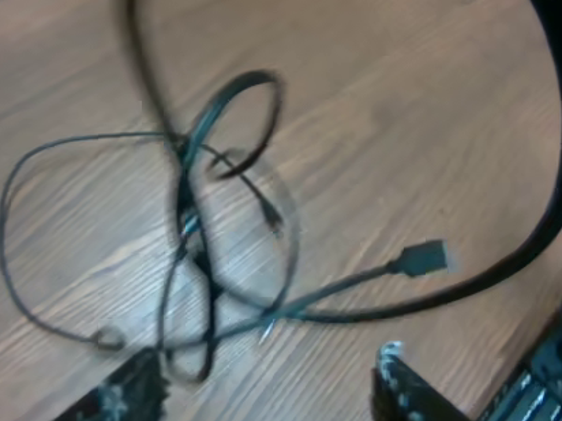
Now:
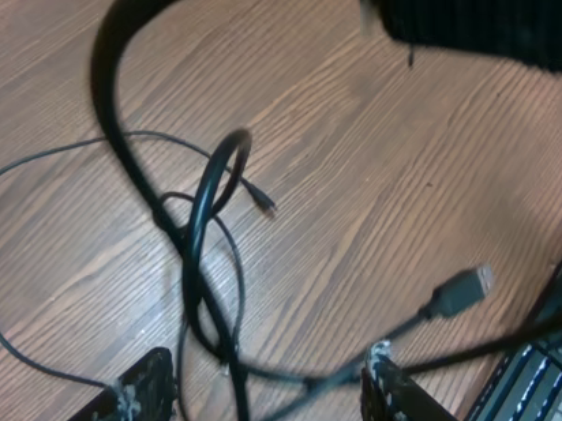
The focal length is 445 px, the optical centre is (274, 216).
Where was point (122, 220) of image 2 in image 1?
[145, 218]
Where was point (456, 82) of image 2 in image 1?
[473, 117]
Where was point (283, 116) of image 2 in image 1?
[305, 135]
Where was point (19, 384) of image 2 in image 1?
[36, 361]
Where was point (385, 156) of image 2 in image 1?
[399, 181]
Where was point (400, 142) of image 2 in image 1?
[415, 169]
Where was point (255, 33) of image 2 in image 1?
[286, 56]
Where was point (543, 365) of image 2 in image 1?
[541, 397]
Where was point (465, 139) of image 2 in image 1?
[479, 172]
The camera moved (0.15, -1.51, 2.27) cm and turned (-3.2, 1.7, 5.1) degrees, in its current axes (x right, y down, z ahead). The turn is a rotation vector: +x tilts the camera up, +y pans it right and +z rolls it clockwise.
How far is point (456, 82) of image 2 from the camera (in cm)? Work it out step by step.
Same point in image 1: (473, 117)
Lens distortion: small
Corrected for the turn = (473, 117) rotated by (3.2, -1.7, -5.1) degrees = (450, 75)
Shift in y = 75 − 82 = -7 px, too small to triangulate
Estimated depth ≈ 57.5 cm
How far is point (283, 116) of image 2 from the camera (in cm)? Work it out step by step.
Same point in image 1: (305, 135)
Lens distortion: small
Corrected for the turn = (305, 135) rotated by (3.2, -1.7, -5.1) degrees = (284, 107)
Shift in y = 107 − 116 = -9 px, too small to triangulate
Estimated depth ≈ 51.5 cm
